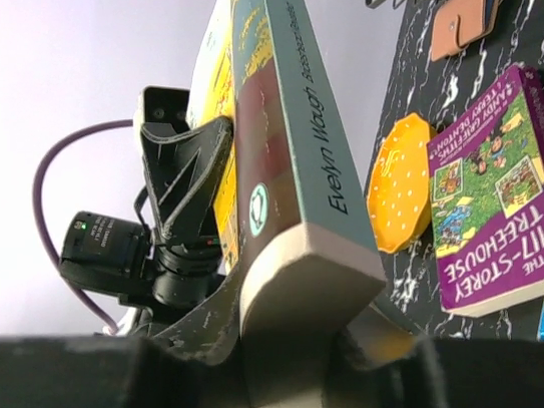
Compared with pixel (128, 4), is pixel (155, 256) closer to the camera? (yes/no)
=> Yes.
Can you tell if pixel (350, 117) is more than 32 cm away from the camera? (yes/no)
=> Yes.
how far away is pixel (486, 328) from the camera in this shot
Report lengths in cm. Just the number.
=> 34.2
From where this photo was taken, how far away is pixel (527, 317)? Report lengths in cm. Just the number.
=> 29.7
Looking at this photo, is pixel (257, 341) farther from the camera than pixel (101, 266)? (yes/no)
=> No.
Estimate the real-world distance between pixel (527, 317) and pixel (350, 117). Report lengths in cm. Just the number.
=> 51.6
